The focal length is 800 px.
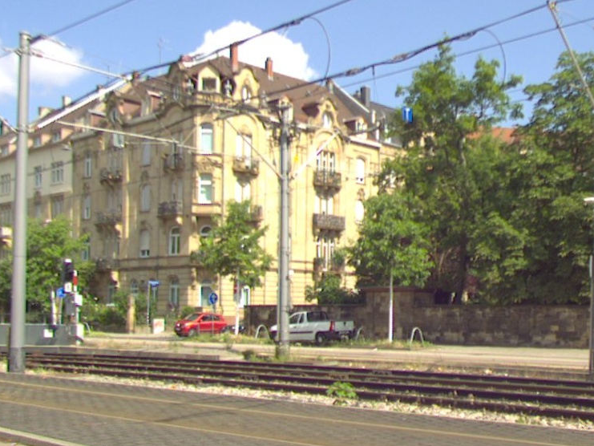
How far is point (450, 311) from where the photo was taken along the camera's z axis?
116ft

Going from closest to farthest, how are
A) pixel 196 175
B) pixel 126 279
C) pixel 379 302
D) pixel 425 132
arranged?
pixel 425 132 → pixel 379 302 → pixel 196 175 → pixel 126 279

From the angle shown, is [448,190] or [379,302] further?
[448,190]

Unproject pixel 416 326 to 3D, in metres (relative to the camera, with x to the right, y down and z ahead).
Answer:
(5.62, 4.67, 36.71)

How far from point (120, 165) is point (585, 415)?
6096 centimetres

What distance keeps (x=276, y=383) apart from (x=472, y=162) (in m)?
26.0

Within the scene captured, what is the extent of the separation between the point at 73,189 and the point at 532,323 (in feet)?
167

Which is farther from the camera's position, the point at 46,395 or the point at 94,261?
the point at 94,261

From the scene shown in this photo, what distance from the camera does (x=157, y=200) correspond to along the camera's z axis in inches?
2503

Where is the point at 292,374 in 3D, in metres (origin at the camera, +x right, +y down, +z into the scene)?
(-0.10, 3.48, 18.89)

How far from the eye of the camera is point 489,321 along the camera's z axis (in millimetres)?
33734

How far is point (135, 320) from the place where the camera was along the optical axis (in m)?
55.4

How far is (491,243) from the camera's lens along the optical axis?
107ft

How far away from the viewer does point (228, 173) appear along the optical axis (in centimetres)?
6075

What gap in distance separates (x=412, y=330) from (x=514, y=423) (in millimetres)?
26696

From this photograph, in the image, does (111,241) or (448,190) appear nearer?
(448,190)

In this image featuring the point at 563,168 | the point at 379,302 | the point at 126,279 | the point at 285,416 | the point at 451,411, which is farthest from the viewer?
the point at 126,279

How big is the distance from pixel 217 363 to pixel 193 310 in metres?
34.9

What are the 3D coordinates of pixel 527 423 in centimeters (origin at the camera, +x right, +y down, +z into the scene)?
(299, 253, 999)

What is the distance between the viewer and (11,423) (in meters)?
9.33

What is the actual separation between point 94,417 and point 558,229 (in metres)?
25.4

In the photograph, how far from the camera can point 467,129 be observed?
33.6 m

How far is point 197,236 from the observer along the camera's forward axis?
197 feet
